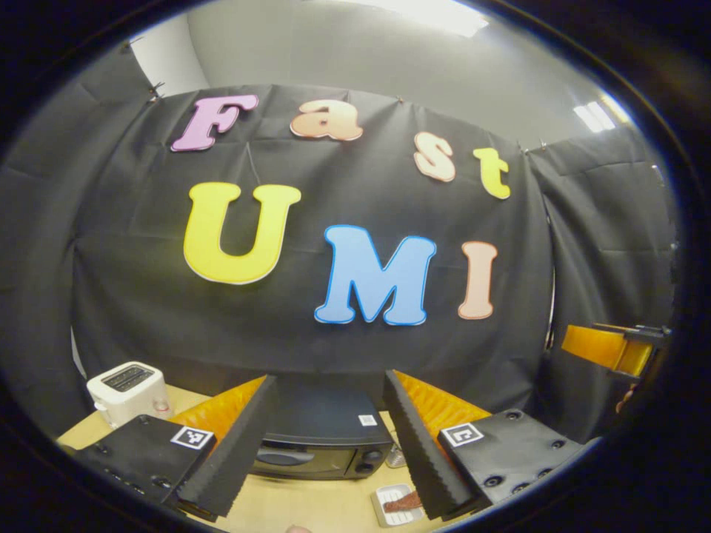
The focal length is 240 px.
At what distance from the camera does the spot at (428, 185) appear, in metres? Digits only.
0.74
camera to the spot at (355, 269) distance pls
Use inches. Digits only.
27
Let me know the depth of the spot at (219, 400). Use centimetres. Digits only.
10
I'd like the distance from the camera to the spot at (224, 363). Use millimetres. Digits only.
576
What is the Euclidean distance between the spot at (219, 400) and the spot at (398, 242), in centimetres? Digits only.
67
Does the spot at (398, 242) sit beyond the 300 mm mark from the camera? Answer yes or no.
yes
